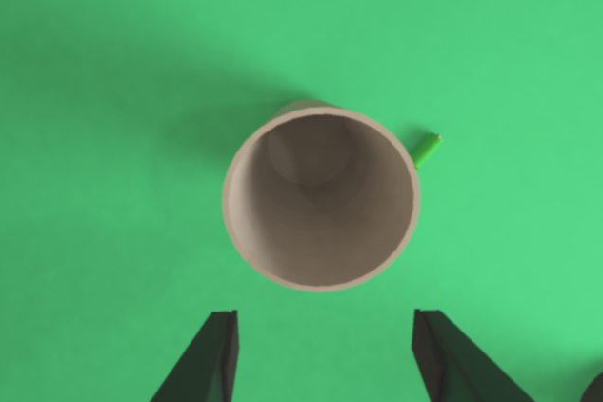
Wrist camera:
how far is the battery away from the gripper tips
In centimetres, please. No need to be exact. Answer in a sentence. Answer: From the fingertips, the distance to the battery comes to 19 cm.
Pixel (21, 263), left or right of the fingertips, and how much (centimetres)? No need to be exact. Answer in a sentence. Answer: The left-right offset of pixel (21, 263) with respect to the end effector is 21 cm left.
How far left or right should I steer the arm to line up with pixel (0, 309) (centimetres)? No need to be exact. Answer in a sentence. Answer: The side-to-side move that centers the gripper on pixel (0, 309) is 24 cm left.
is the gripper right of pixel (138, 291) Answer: yes
